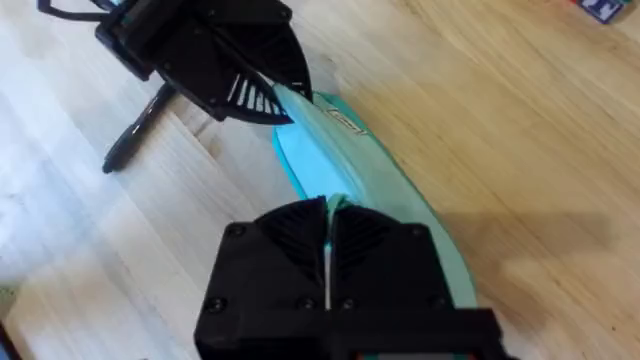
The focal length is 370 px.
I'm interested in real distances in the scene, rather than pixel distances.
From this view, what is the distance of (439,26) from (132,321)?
0.40 m

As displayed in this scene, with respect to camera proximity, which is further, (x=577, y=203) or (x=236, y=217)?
(x=236, y=217)

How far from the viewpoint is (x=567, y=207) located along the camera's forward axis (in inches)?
11.15

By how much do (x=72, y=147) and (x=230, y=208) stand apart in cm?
20.0

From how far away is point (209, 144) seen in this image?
358mm

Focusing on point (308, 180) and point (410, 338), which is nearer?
point (410, 338)

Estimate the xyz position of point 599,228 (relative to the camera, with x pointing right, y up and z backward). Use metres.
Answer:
(0.208, -0.041, -0.277)

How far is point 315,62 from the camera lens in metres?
0.35

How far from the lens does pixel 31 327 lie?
37.4 cm

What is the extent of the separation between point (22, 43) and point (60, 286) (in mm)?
289

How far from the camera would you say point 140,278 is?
354mm

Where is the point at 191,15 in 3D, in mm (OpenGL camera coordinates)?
(-84, 101, -232)

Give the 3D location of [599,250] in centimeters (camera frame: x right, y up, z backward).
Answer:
(20.7, -5.7, -27.4)

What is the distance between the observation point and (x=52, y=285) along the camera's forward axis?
376 millimetres

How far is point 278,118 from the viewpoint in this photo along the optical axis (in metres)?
0.26

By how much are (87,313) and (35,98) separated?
249 mm

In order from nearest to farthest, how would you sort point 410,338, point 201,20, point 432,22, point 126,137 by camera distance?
point 410,338, point 201,20, point 432,22, point 126,137

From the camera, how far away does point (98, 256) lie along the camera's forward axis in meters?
0.37

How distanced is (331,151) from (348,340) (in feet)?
0.48

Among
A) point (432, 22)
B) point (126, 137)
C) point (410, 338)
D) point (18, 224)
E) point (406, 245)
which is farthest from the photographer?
point (18, 224)

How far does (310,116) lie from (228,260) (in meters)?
0.13

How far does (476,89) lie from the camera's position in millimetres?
311

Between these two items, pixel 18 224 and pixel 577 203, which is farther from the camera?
pixel 18 224
